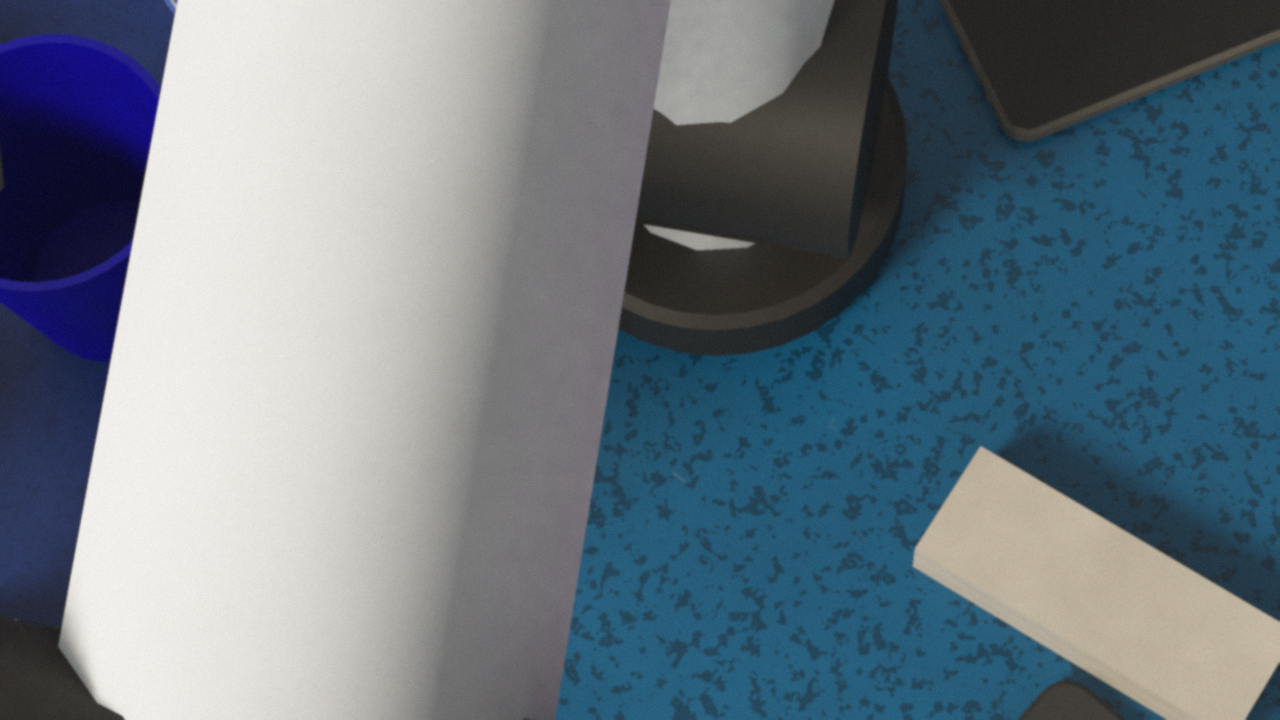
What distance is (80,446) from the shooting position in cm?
105.8

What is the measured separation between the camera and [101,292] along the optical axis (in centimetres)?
97.9

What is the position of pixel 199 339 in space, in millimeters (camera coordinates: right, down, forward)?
(-64, -3, 440)

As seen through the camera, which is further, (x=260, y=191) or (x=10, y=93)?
(x=10, y=93)

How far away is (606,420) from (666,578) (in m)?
0.06

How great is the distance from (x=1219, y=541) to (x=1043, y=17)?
201mm

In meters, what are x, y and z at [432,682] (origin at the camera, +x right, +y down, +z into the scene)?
(-0.030, 0.046, 0.433)

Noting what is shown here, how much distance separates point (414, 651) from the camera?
0.43 m

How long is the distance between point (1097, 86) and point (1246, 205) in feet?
0.22

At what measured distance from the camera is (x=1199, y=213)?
106.5 cm

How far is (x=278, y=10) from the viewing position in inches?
17.53

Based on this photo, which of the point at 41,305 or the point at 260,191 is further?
the point at 41,305

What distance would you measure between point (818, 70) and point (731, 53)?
4.0 cm

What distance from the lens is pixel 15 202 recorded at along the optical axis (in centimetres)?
105.1

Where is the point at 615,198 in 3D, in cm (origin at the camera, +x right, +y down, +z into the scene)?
(-0.4, -2.5, 46.2)

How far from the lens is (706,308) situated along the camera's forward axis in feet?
3.37

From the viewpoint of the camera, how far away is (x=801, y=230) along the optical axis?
0.97 m

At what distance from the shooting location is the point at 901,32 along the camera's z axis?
1.09 m

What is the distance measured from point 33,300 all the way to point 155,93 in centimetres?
7.8

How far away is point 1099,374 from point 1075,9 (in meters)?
0.14

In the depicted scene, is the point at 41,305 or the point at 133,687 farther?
the point at 41,305
